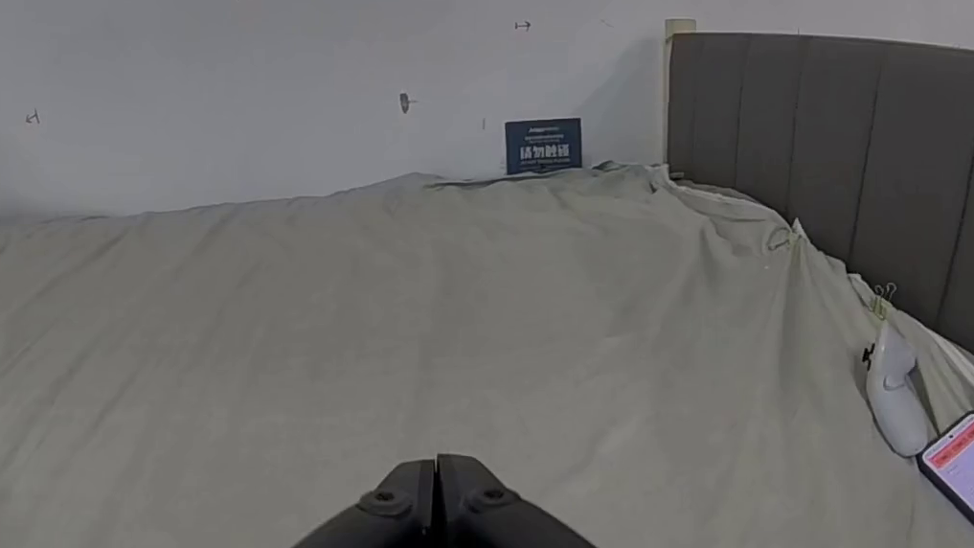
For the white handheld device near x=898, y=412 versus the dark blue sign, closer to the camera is the white handheld device.
